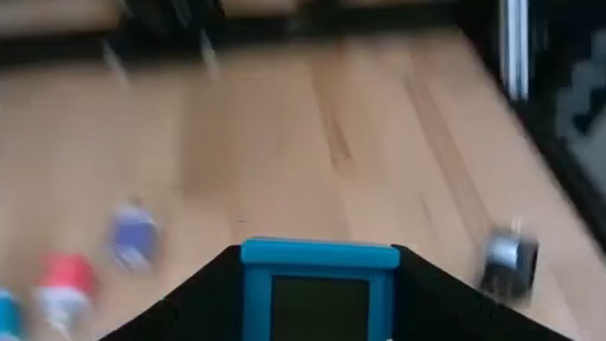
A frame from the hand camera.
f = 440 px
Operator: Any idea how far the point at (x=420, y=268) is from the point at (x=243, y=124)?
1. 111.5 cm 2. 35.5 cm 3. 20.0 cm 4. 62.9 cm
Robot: 2. 35.5 cm
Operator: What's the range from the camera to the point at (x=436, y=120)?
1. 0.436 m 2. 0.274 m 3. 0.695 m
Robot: 1. 0.436 m
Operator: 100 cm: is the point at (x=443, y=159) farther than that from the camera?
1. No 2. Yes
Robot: 1. No
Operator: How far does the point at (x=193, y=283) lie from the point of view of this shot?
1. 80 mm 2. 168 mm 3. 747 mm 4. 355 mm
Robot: 1. 80 mm
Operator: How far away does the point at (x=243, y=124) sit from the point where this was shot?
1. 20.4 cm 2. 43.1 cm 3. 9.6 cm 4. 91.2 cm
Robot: 2. 43.1 cm
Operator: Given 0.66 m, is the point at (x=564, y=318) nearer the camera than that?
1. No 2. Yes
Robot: 2. Yes
